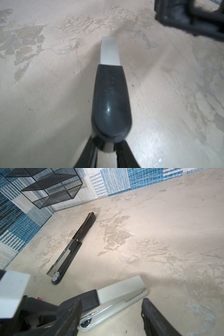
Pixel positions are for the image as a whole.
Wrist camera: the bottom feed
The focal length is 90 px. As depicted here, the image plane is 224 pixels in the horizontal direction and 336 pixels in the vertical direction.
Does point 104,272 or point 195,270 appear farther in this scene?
point 104,272

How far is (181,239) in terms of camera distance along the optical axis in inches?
8.38

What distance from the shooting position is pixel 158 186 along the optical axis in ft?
1.198

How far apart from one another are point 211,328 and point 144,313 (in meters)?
0.121

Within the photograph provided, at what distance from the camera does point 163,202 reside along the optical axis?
0.998ft

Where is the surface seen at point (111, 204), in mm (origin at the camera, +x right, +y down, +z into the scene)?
(0, -203, 429)

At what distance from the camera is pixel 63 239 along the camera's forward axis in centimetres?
42.8

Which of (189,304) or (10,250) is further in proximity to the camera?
(10,250)

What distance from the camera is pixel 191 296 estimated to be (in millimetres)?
155

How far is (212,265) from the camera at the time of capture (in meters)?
0.166

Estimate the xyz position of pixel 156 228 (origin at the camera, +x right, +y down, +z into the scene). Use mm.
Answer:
(121, -61, 256)

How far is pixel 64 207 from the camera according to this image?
70.9cm

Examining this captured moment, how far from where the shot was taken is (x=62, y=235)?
1.489 ft

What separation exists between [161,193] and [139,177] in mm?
160

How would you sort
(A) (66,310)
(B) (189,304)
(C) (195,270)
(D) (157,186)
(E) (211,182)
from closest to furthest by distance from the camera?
(A) (66,310), (B) (189,304), (C) (195,270), (E) (211,182), (D) (157,186)

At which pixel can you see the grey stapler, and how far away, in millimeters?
(121,291), 154 millimeters

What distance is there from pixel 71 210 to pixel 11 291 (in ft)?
1.971
